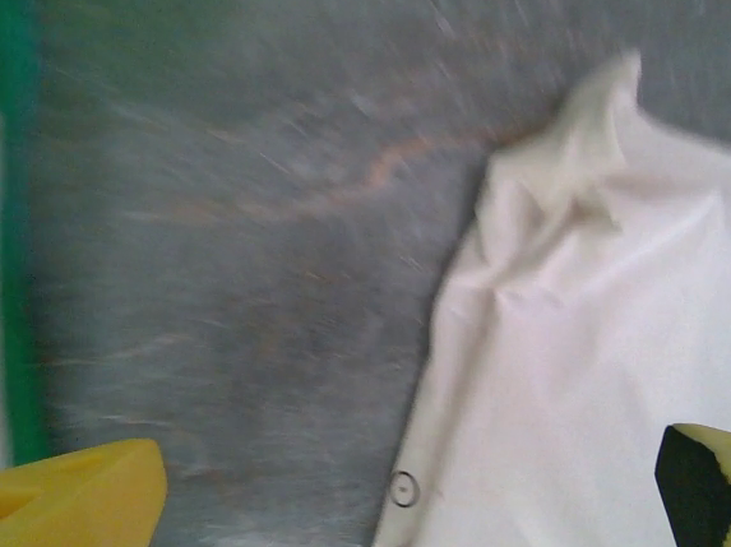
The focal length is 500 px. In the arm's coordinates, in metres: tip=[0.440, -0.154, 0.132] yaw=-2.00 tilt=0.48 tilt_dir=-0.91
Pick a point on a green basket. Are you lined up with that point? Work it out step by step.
Green basket: pixel (27, 443)
Spot straight below the gripper: (346, 341)
Error right in the image ≈ -0.116 m
Error up in the image ≈ -0.030 m
Image right, in the arm's axes = (cos(yaw), sin(yaw)) = (cos(-2.00), sin(-2.00)) = (-0.416, -0.909)
Image up, in the arm's axes = (-sin(yaw), cos(yaw)) = (0.909, -0.416)
Move = error right * image right + error up * image up = -0.116 * (-0.416, -0.909) + (-0.030) * (0.909, -0.416) = (0.021, 0.118) m
Target = tip + move = (0.440, -0.154) + (0.021, 0.118) = (0.461, -0.036) m
Length of the move = sqrt(0.021^2 + 0.118^2) = 0.120 m
Lined up (within 0.02 m)? 0.120 >= 0.02, so no
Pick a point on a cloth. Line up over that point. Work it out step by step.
Cloth: pixel (628, 295)
Spot straight below the gripper: (346, 341)
Error right in the image ≈ 0.127 m
Error up in the image ≈ 0.015 m
Image right, in the arm's axes = (cos(yaw), sin(yaw)) = (cos(-2.00), sin(-2.00)) = (-0.416, -0.909)
Image up, in the arm's axes = (-sin(yaw), cos(yaw)) = (0.909, -0.416)
Move = error right * image right + error up * image up = 0.127 * (-0.416, -0.909) + 0.015 * (0.909, -0.416) = (-0.039, -0.122) m
Target = tip + move = (0.440, -0.154) + (-0.039, -0.122) = (0.401, -0.276) m
Length of the move = sqrt((-0.039)^2 + (-0.122)^2) = 0.128 m
Lined up before the move (within 0.02 m)? 0.128 >= 0.02, so no
